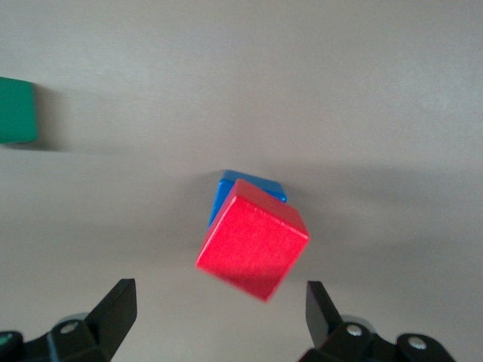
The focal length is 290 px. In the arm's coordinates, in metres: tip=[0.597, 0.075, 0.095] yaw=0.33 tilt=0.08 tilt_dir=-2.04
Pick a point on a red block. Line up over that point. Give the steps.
Red block: at (257, 235)
Spot straight below the gripper: (225, 282)
Offset right in the picture ≈ 0.019 m
Offset up in the picture ≈ 0.030 m
Picture right, in the arm's axes = (cos(yaw), sin(yaw)) = (cos(0.33), sin(0.33)) = (0.946, 0.324)
Picture up, in the arm's axes = (-sin(yaw), cos(yaw)) = (-0.324, 0.946)
Move = offset right × picture right + offset up × picture up = 0.019 × (0.946, 0.324) + 0.030 × (-0.324, 0.946) = (0.008, 0.035) m
Target = tip + move = (0.597, 0.075) + (0.008, 0.035) = (0.605, 0.110) m
Distance to move = √(0.008² + 0.035²) = 0.036 m
Lined up to begin with (within 0.02 m)? 0.036 ≥ 0.02, so no
